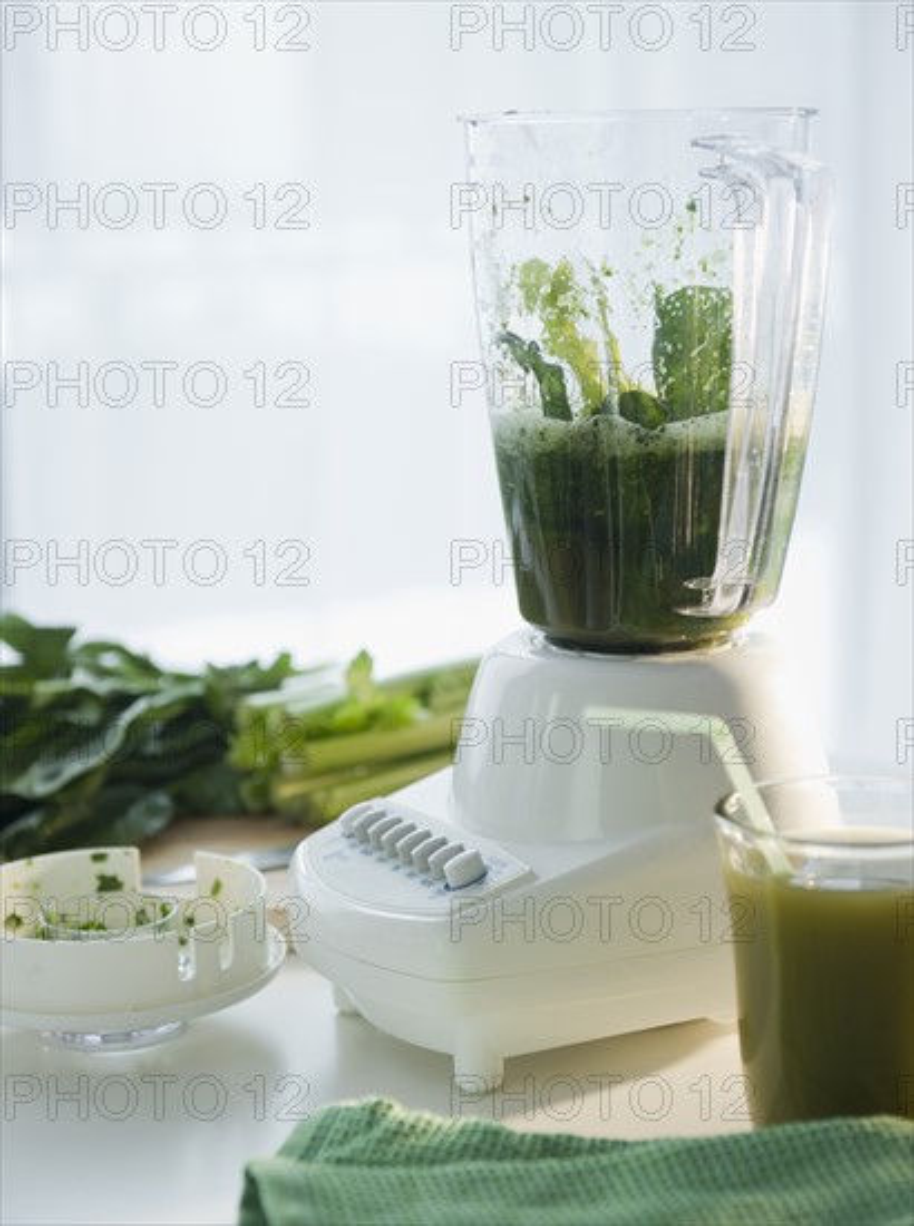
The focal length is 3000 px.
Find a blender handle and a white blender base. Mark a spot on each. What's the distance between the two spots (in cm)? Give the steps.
Blender handle: at (765, 351), depth: about 112.1 cm
White blender base: at (551, 859), depth: about 109.8 cm
Gap across the image: about 20.4 cm
Depth gap = 112.1 - 109.8 = 2.3 cm
Total distance = sqrt(gap across the image^2 + depth gap^2) = sqrt(20.4^2 + 2.3^2) = 20.5 cm
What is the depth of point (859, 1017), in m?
0.973
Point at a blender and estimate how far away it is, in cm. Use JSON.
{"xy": [607, 591], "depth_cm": 113.3}
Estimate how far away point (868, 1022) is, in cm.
97.3
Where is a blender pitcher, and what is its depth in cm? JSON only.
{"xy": [647, 359], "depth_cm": 111.4}
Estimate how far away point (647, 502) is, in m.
1.121
